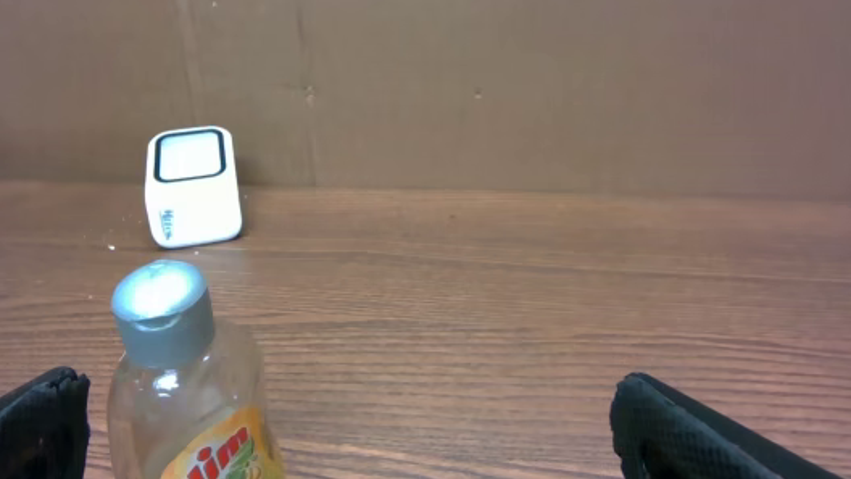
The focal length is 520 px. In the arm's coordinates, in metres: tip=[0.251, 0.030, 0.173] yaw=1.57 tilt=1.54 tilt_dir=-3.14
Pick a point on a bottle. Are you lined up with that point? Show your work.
Bottle: pixel (194, 450)
Spot straight below the gripper: below the image
Gap right in the image ≈ -0.062 m
Gap up in the image ≈ 0.053 m
Image right, in the arm's axes = (cos(yaw), sin(yaw)) = (cos(1.57), sin(1.57)) = (0.001, 1.000)
Image up, in the arm's axes = (-sin(yaw), cos(yaw)) = (-1.000, 0.001)
Move = gap right × image right + gap up × image up = -0.062 × (0.001, 1.000) + 0.053 × (-1.000, 0.001) = (-0.053, -0.062) m
Target = tip + move = (0.251, 0.030) + (-0.053, -0.062) = (0.198, -0.032) m
Length of the move = √((-0.053)² + (-0.062)²) = 0.082 m
Lined up (within 0.02 m)? 0.082 ≥ 0.02, so no
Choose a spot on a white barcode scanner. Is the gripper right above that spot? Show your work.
White barcode scanner: pixel (194, 208)
Spot straight below the gripper: below the image
Gap right in the image ≈ -0.175 m
Gap up in the image ≈ 0.386 m
Image right, in the arm's axes = (cos(yaw), sin(yaw)) = (cos(1.57), sin(1.57)) = (0.001, 1.000)
Image up, in the arm's axes = (-sin(yaw), cos(yaw)) = (-1.000, 0.001)
Move = gap right × image right + gap up × image up = -0.175 × (0.001, 1.000) + 0.386 × (-1.000, 0.001) = (-0.386, -0.175) m
Target = tip + move = (0.251, 0.030) + (-0.386, -0.175) = (-0.135, -0.145) m
Length of the move = √((-0.386)² + (-0.175)²) = 0.424 m
Lined up (within 0.02 m)? 0.424 ≥ 0.02, so no
